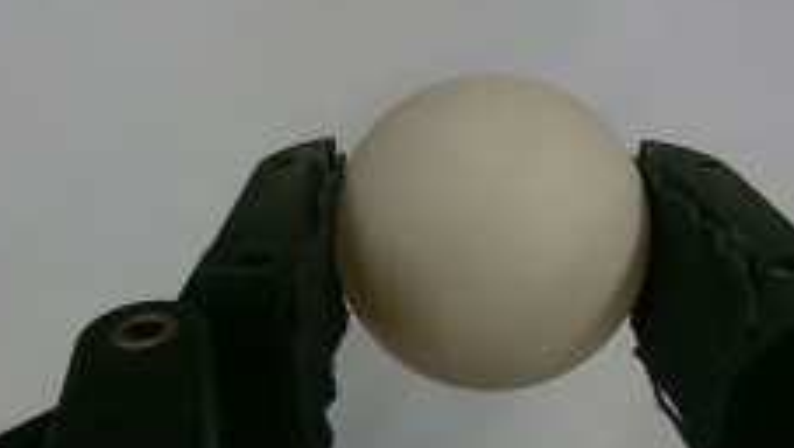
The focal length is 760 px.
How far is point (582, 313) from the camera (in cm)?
8.3
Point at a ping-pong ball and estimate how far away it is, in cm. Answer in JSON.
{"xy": [491, 215], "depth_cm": 7.5}
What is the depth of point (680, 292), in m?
0.084
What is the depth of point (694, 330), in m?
0.081
